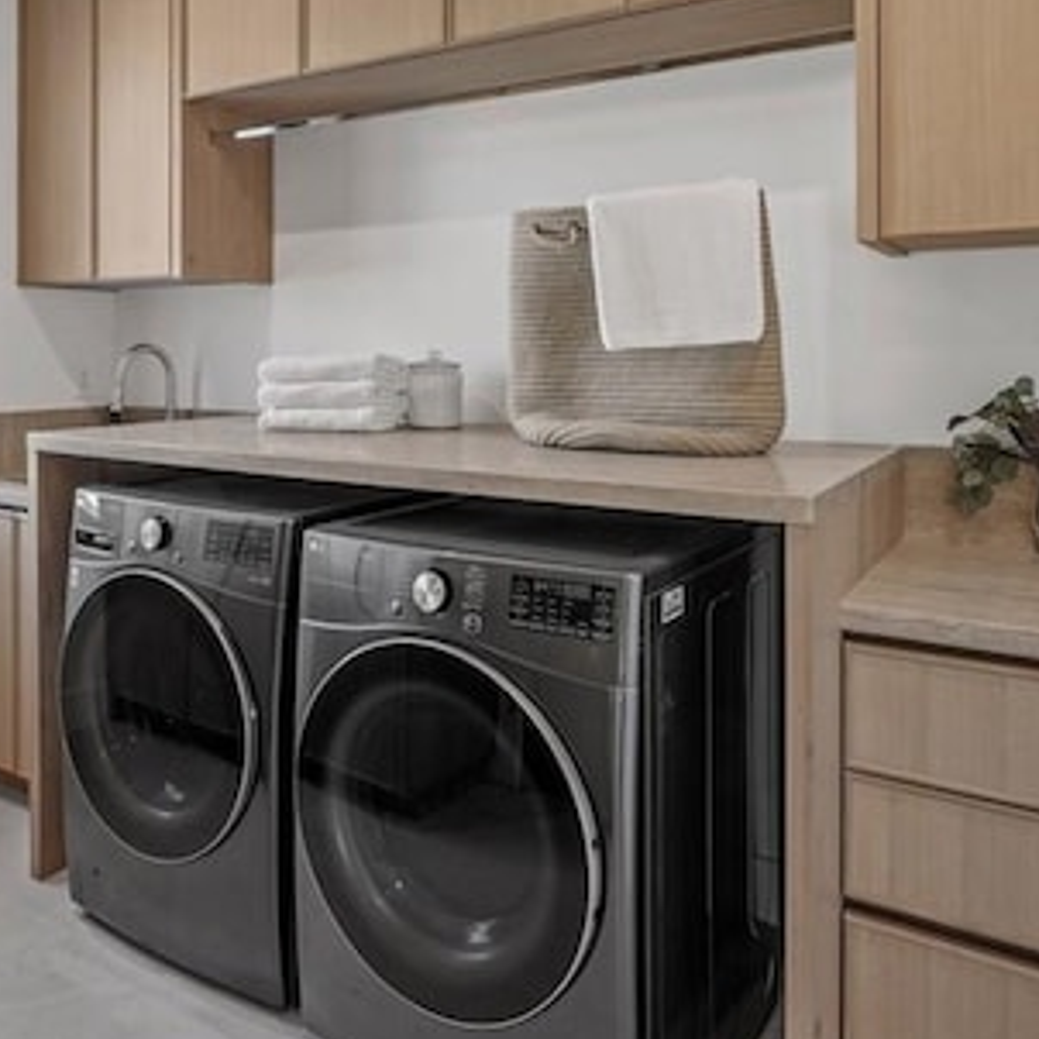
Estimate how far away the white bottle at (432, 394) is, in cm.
238.9
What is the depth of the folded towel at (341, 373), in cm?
233.2
